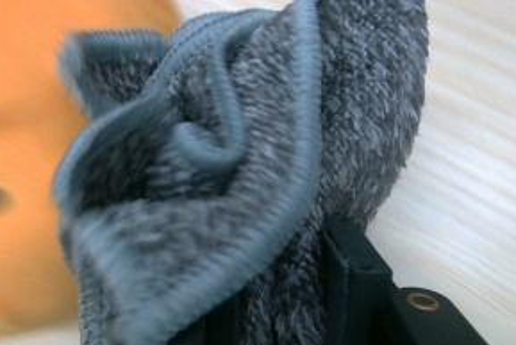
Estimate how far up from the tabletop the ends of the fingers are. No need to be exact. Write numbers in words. Forty-one millimetres.
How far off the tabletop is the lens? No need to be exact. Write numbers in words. One hundred fifty-two millimetres.
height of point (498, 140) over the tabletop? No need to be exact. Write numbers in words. Zero millimetres.
